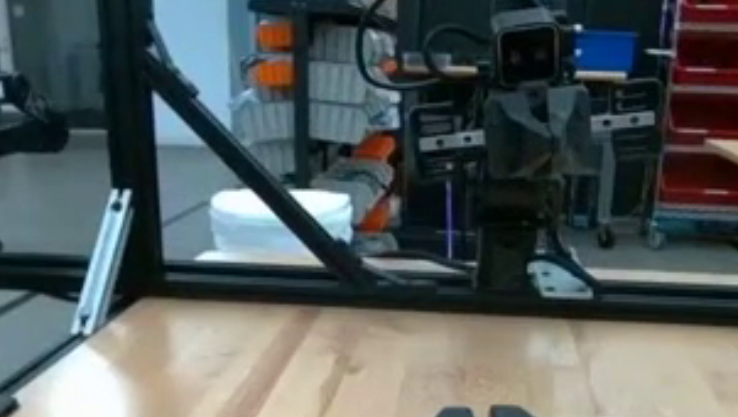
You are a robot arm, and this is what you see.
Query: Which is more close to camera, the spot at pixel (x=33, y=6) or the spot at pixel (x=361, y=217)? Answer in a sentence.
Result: The spot at pixel (x=361, y=217) is the nearer one.
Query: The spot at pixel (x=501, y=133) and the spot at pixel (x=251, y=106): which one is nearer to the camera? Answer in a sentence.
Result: The spot at pixel (x=501, y=133) is nearer the lens.
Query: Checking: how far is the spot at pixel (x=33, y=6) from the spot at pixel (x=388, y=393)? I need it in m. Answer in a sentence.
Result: My estimate is 5.288m.
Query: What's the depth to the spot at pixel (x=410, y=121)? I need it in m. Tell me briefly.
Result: Looks like 0.591m.
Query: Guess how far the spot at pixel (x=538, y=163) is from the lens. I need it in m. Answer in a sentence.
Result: That's 0.541m.
